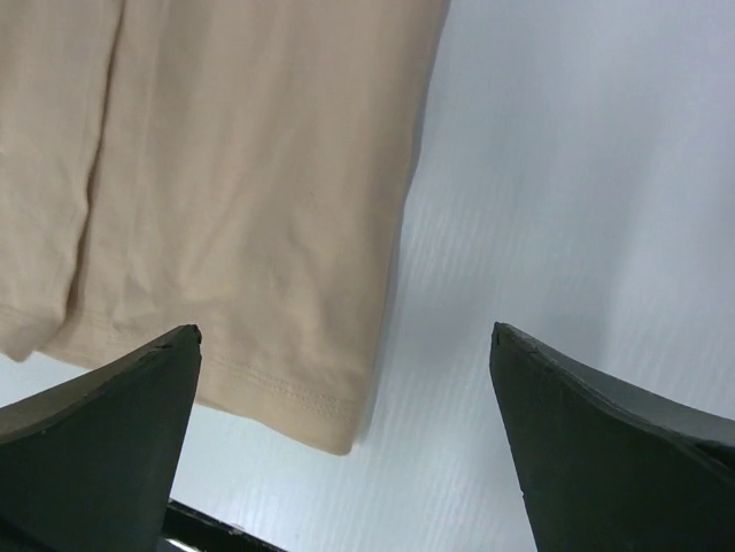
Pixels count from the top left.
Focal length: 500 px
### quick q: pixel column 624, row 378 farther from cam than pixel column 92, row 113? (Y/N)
N.

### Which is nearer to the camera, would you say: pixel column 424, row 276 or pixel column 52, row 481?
Pixel column 52, row 481.

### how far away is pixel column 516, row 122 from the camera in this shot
Approx. 7.2 inches.

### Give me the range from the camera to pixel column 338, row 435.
Approx. 8.3 inches.

